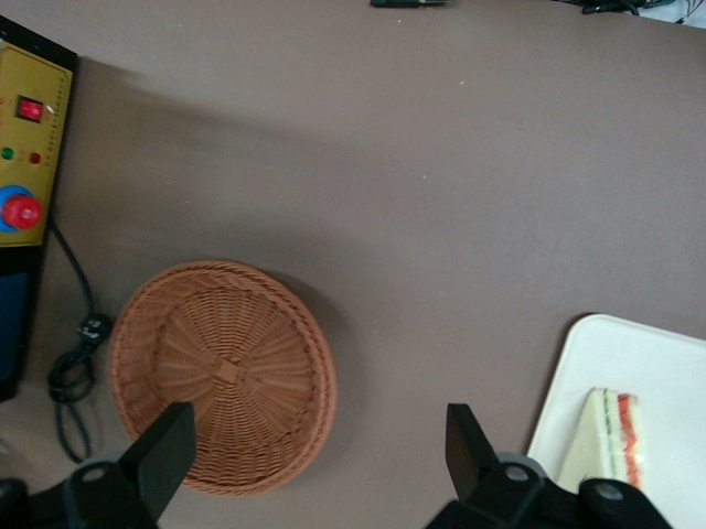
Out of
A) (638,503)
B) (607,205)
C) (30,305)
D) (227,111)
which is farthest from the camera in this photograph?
(30,305)

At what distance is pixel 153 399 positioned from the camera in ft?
1.850

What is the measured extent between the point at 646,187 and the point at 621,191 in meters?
0.026

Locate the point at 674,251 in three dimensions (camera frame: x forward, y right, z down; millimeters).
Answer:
(470, 352, -21)

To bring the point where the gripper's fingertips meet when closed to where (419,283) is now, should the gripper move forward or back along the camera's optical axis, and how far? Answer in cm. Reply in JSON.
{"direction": "forward", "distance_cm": 35.2}

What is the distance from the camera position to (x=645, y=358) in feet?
1.590

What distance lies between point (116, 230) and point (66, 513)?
1.815ft

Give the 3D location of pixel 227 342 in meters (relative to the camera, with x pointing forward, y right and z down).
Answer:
(0.543, -0.163, 0.091)

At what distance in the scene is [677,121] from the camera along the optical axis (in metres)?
0.456

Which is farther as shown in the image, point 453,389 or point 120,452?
point 120,452

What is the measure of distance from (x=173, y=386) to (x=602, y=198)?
0.575 m

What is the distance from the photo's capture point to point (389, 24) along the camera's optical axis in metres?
0.491

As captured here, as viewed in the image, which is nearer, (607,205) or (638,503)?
(638,503)

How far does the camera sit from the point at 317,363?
1.584 feet

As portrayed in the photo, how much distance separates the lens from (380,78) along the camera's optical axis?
499 millimetres

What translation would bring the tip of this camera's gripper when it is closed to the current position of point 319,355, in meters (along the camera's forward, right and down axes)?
(0.317, -0.029, 0.043)

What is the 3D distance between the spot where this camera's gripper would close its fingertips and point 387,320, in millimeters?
367

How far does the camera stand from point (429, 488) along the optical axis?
21.32 inches

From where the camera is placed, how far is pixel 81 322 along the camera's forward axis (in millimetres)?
593

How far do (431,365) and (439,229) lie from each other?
0.543 feet

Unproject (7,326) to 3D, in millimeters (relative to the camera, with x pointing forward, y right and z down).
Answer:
(553, -453, 73)

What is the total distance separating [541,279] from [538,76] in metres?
0.227

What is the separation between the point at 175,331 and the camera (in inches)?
21.90

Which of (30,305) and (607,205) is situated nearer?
(607,205)

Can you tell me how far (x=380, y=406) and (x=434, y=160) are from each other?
0.309m

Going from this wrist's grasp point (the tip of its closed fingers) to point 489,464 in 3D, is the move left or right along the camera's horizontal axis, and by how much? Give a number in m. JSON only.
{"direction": "right", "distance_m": 0.047}

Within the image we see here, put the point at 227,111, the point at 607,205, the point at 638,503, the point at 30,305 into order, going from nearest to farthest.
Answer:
the point at 638,503 → the point at 607,205 → the point at 227,111 → the point at 30,305
